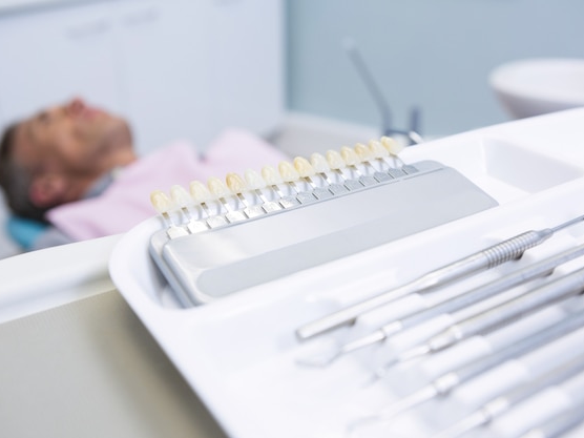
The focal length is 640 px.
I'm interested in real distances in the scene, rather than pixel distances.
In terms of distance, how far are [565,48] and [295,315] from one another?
1743 mm

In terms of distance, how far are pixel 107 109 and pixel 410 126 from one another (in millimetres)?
928

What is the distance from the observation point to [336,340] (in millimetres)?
334

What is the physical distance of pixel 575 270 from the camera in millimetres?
353

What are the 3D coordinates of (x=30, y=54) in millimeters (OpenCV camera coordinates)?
(-713, -451, 1746)

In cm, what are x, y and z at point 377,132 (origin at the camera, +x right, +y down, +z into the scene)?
(31, -31, 233)

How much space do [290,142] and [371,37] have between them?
58cm

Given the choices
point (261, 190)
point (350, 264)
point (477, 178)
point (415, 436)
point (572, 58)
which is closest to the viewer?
point (415, 436)

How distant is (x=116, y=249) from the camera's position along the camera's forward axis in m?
0.36

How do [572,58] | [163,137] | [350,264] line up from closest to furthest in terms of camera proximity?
[350,264], [572,58], [163,137]

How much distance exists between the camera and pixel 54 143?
4.78 ft

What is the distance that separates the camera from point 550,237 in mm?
393

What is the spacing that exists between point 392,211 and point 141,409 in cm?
19

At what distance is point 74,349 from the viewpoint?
0.34 m

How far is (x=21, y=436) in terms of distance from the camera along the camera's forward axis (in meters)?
0.29

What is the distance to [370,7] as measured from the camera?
217 centimetres

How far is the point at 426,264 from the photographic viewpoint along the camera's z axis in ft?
1.21

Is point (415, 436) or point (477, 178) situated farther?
point (477, 178)

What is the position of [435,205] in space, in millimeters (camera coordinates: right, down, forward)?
(91, -9, 406)

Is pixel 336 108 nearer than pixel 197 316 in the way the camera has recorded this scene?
No

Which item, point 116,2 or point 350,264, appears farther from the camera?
point 116,2

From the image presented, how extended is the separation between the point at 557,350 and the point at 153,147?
1.98 m

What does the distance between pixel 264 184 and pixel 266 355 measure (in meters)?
0.13
